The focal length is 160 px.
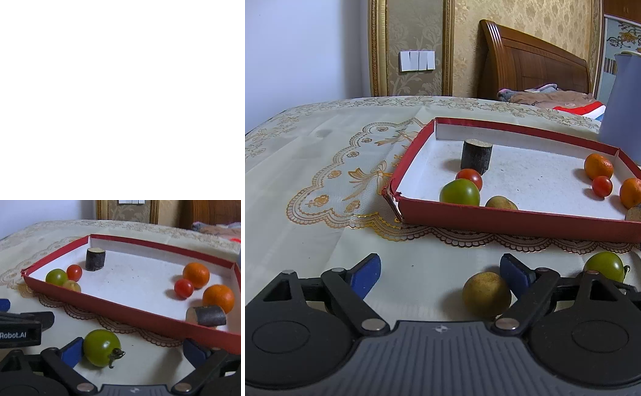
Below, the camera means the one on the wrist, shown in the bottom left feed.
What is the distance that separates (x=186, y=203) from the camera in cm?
100.4

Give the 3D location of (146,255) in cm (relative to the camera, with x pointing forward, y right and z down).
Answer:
(32.3, 5.1, -8.6)

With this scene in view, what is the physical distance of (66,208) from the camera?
0.861 m

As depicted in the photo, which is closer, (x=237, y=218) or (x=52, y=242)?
(x=52, y=242)

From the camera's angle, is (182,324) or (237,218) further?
(237,218)

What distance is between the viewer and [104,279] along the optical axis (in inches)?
10.38

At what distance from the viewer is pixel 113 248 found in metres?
0.347

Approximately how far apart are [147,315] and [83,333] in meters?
0.074

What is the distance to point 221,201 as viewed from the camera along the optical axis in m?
1.023

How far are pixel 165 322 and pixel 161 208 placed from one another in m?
1.092

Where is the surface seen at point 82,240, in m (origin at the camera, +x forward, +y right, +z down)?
(0.339, -0.084, -0.124)

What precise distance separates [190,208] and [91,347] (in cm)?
119.5

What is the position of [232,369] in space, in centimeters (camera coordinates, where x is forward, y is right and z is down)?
(7.2, 6.2, 4.1)

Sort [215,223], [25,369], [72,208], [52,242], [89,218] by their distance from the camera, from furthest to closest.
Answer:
[215,223]
[89,218]
[72,208]
[52,242]
[25,369]

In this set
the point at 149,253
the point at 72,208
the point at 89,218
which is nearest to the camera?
the point at 149,253

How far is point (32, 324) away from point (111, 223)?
575mm

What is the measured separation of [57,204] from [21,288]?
0.806 meters

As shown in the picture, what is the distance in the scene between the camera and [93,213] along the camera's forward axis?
90.0 cm

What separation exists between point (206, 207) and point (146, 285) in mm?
1163

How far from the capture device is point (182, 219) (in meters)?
1.079

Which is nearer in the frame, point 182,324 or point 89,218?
point 182,324

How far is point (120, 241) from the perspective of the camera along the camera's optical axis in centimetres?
33.6

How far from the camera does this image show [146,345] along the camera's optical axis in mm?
164
